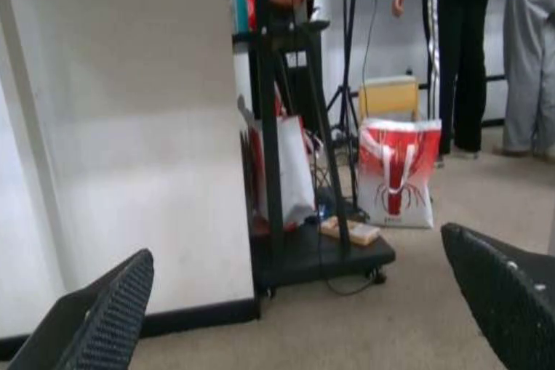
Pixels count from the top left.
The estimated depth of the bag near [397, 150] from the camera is 1.33 metres.
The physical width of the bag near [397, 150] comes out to 0.26 metres.
